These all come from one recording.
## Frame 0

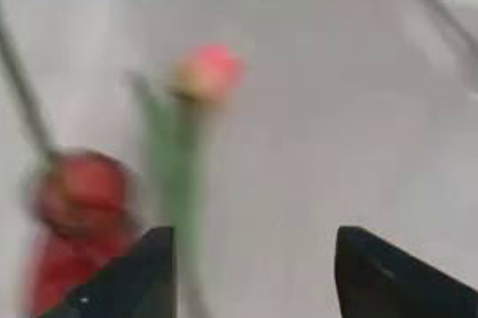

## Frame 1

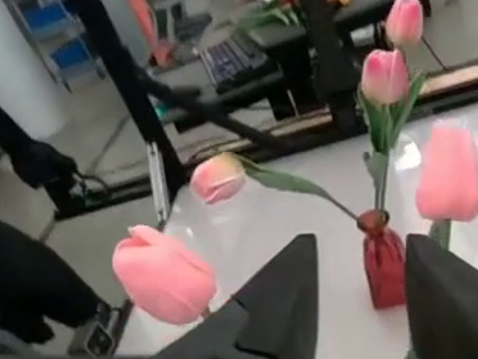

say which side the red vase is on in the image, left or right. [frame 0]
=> left
